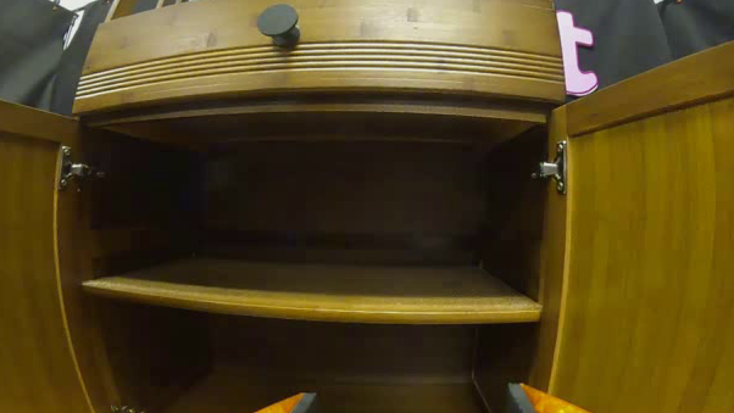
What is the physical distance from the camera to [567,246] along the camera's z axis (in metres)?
0.328

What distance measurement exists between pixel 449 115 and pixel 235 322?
62.2 cm

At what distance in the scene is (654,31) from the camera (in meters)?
0.830

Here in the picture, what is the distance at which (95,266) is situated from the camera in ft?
1.266

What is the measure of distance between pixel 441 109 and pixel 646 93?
186 mm

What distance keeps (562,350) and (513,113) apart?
0.270 meters

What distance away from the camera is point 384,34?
33.9 cm

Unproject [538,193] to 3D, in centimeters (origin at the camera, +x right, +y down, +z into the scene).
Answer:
(18.8, -1.9, 40.0)

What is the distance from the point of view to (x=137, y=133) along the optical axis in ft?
1.416

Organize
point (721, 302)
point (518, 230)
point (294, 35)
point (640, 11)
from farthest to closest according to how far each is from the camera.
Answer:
point (640, 11)
point (518, 230)
point (294, 35)
point (721, 302)

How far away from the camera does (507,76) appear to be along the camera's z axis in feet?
1.105

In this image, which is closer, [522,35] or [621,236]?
[621,236]

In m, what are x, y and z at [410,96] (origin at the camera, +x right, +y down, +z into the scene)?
(0.038, -0.115, 0.345)

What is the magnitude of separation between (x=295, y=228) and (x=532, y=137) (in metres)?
0.452

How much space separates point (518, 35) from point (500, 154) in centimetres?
23.9

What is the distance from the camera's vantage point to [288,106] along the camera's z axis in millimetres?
354

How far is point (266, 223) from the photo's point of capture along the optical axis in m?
0.703

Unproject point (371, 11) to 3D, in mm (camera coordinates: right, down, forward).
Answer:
(-1, -219, 341)

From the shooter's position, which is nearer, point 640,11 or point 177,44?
point 177,44

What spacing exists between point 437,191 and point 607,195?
42.7 centimetres

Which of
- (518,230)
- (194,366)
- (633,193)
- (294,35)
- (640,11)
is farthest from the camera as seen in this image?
(640,11)

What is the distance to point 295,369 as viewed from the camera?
0.724m

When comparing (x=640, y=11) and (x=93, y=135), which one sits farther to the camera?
(x=640, y=11)
